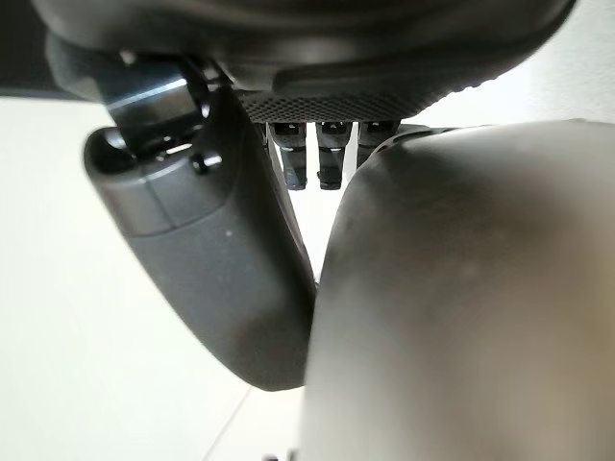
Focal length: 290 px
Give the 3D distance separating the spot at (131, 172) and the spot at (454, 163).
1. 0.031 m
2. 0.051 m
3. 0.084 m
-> 3.
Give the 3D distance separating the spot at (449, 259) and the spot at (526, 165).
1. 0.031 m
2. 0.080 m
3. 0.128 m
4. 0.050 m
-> 1.
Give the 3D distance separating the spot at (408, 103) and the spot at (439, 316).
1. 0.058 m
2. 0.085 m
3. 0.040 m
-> 1.
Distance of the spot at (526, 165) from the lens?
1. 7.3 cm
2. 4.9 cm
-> 1.
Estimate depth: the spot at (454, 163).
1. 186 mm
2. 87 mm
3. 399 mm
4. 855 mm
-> 2.
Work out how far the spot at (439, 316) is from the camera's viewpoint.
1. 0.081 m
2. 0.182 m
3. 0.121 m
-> 1.
